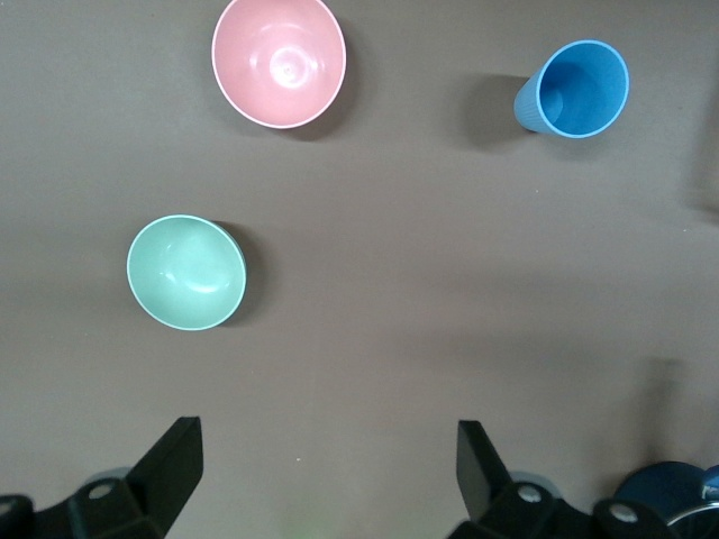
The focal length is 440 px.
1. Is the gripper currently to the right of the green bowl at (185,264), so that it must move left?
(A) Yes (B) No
(A) Yes
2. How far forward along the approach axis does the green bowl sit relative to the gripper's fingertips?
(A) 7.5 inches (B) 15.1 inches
(B) 15.1 inches
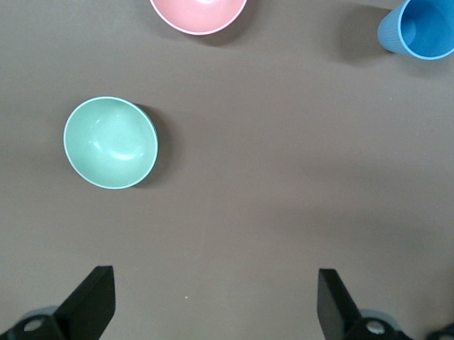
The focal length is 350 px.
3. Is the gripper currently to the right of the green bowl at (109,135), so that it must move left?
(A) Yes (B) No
(A) Yes
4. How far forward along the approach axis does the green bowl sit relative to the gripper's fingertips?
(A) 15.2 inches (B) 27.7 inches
(A) 15.2 inches
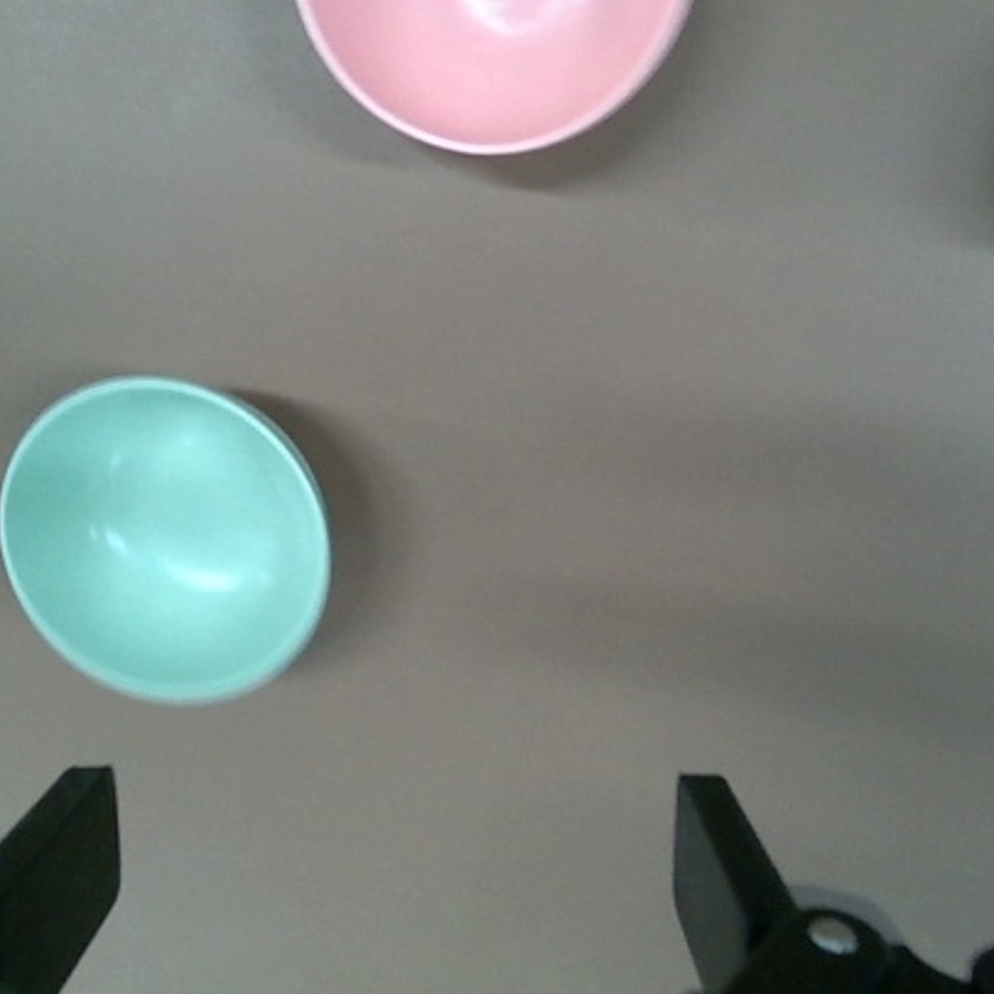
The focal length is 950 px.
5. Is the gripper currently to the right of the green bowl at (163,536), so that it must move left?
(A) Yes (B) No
(A) Yes
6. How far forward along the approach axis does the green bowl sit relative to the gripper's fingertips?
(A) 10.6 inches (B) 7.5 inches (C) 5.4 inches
(A) 10.6 inches
